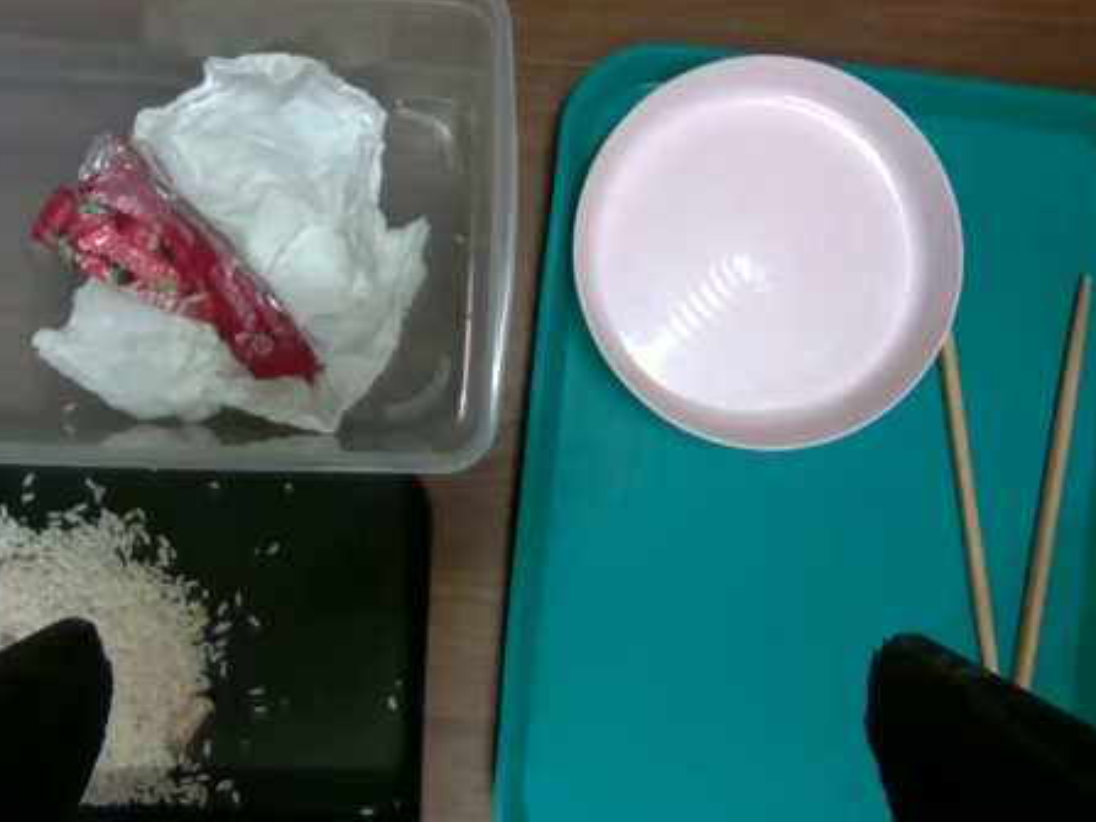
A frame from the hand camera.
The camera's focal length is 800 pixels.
### To move the plate at pixel (771, 244) away from the middle of the image, do I slide it left or right?
right

### Which half of a mirrored copy of this photo contains the plate at pixel (771, 244), left or right?
left

### As a diptych made by cutting this image in two, which panel shows the red wrapper at pixel (116, 229), left or right?
left

### Pushing the red wrapper at pixel (116, 229) leftward: does that bring it nearer the image centre?
no

